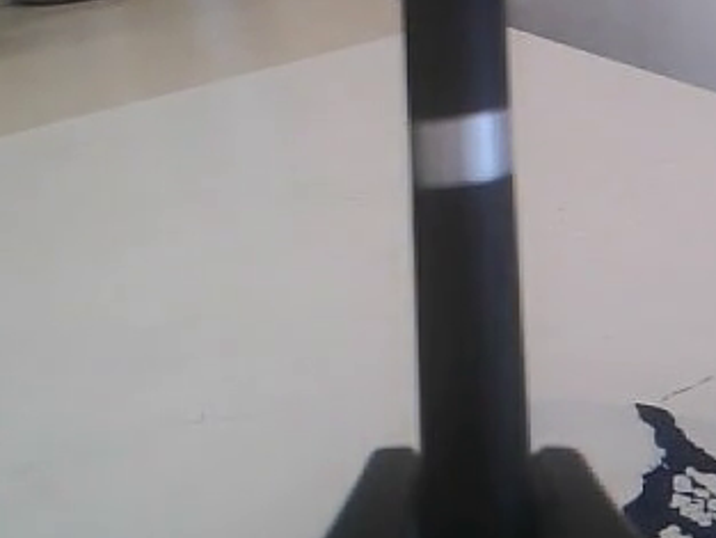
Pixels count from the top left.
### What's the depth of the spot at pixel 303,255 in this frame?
Somewhere near 27.7 in.

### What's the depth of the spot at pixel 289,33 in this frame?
Somewhere near 51.9 in.

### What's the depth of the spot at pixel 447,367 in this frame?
Somewhere near 4.0 in.

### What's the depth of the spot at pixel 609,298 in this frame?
Somewhere near 22.6 in.

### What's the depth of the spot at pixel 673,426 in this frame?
Somewhere near 18.1 in.

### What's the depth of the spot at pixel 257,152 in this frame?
Somewhere near 36.1 in.

